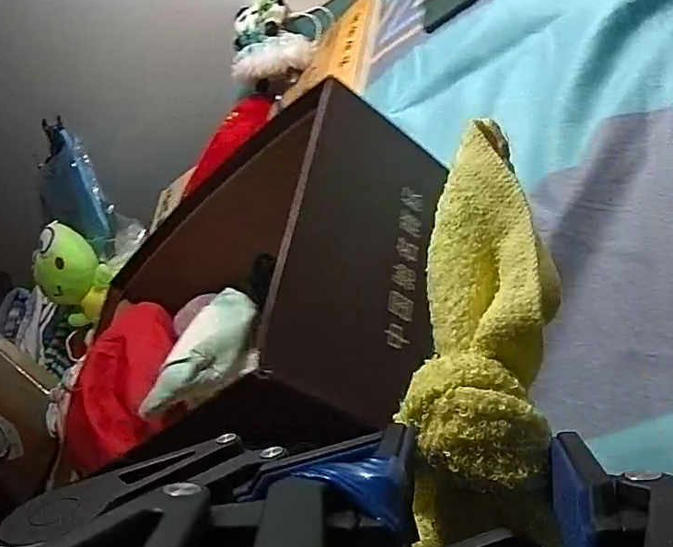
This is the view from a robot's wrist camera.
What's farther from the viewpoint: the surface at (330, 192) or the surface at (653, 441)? surface at (330, 192)
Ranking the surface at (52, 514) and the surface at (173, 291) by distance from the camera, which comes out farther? surface at (173, 291)
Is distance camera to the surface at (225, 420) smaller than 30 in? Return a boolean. true
